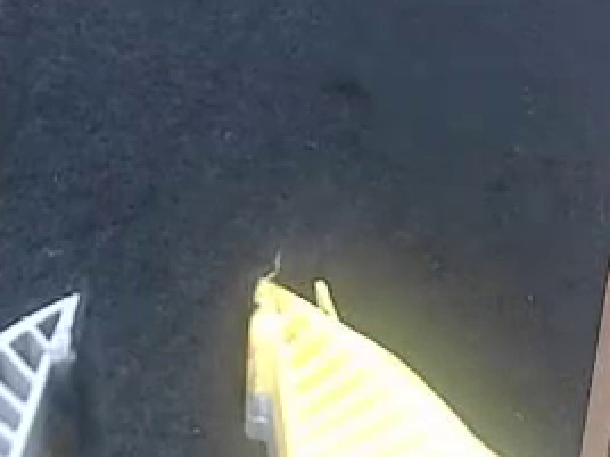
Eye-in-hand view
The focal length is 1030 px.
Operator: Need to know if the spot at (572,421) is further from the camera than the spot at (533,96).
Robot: no
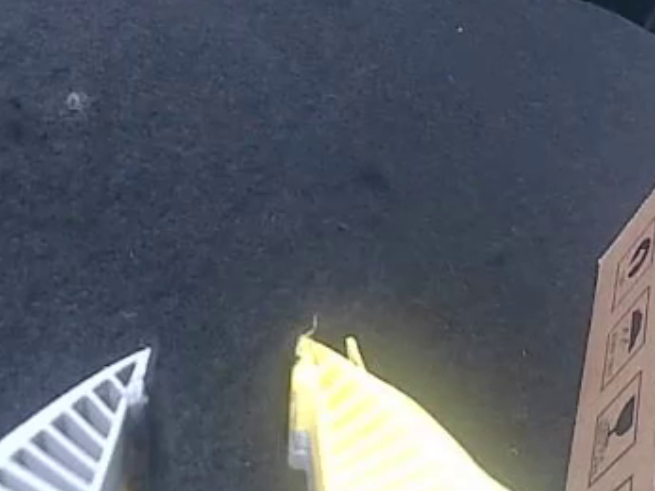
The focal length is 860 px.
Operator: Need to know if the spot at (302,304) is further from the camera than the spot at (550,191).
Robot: no
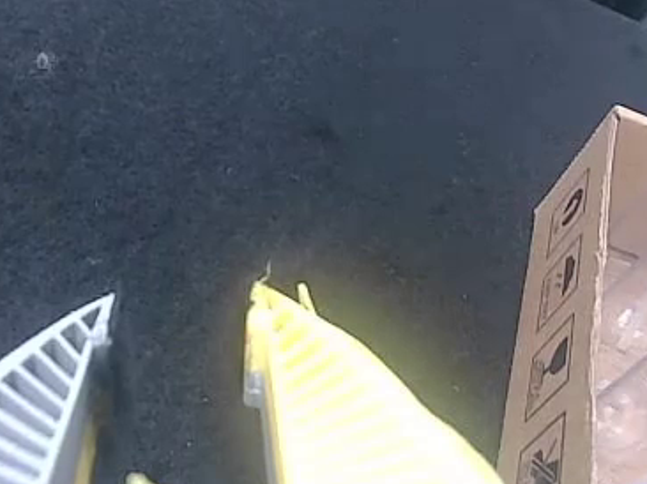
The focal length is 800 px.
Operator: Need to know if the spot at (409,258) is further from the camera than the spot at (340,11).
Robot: no
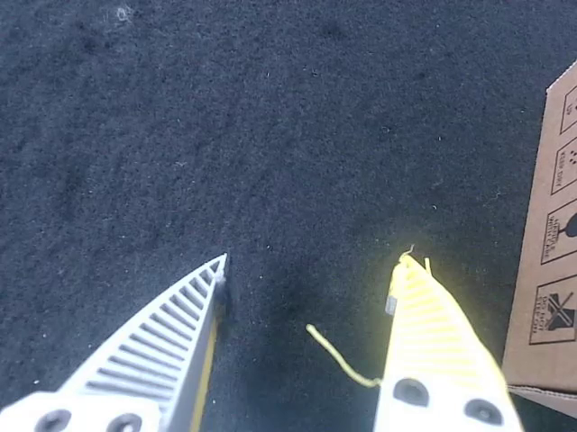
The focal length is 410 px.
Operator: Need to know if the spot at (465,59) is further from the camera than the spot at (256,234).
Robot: yes
